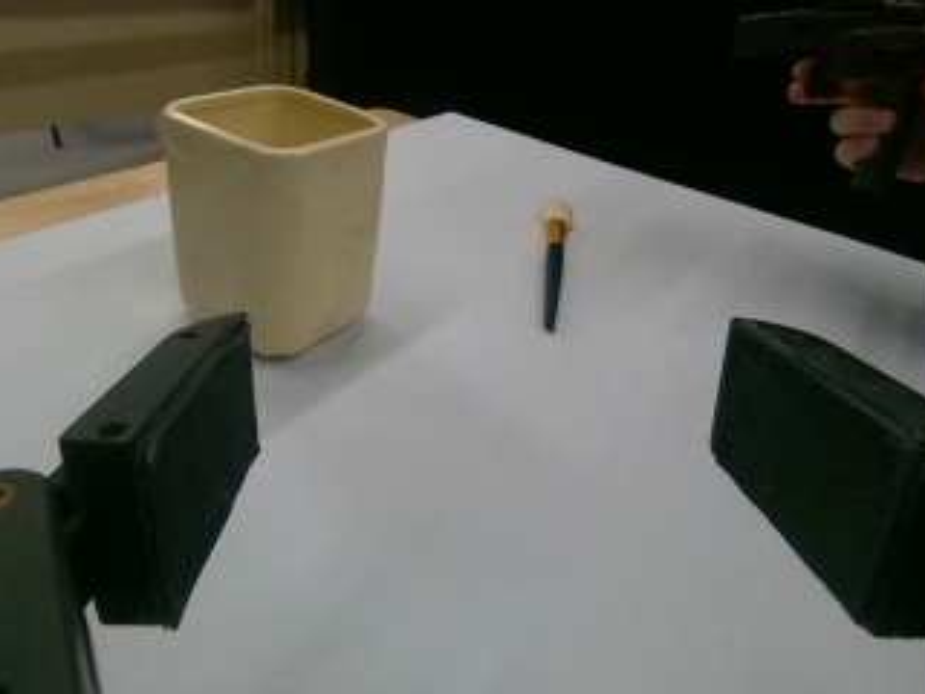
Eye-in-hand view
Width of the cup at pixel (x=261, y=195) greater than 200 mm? No
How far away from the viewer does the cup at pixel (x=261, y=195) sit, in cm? The camera is 26.4 cm from the cup at pixel (x=261, y=195).
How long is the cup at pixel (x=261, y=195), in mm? 142 mm end to end.
